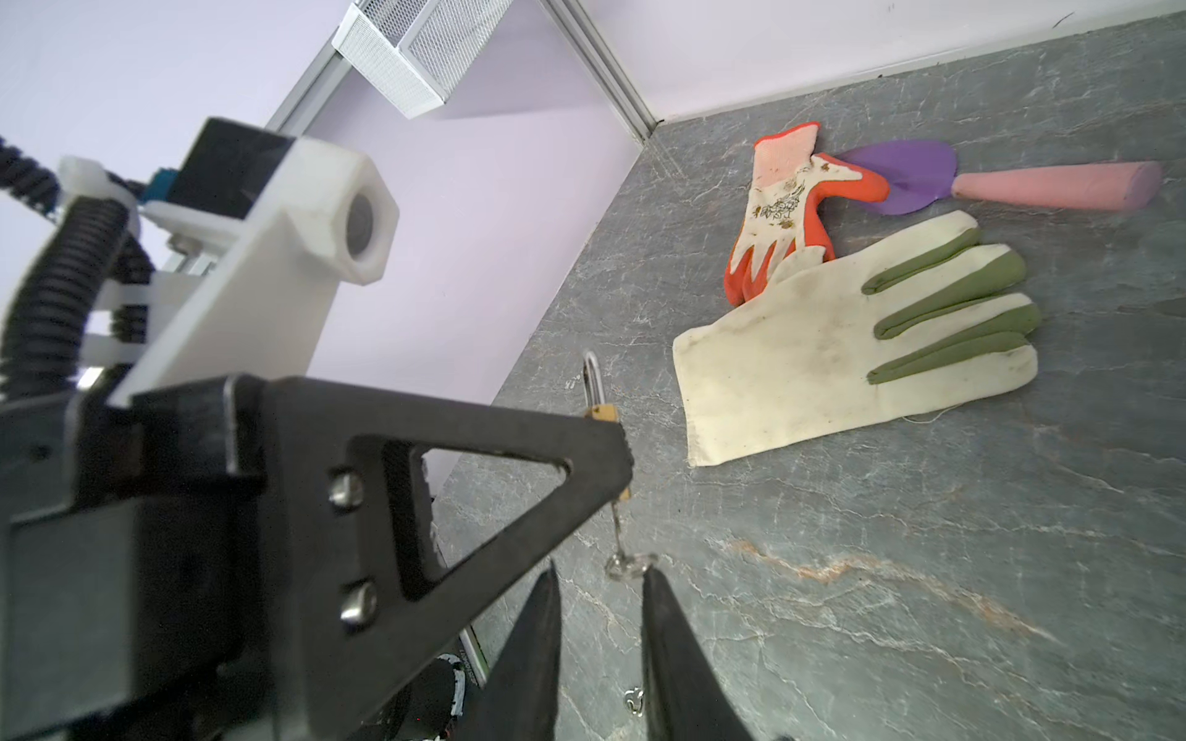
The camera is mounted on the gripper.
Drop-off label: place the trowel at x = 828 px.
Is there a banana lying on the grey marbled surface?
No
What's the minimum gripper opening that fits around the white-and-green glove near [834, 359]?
12.8 cm
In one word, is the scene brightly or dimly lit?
Brightly
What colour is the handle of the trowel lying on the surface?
Pink
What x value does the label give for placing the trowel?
The label gives an x value of 828 px.
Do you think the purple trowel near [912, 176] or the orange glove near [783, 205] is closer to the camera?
the purple trowel
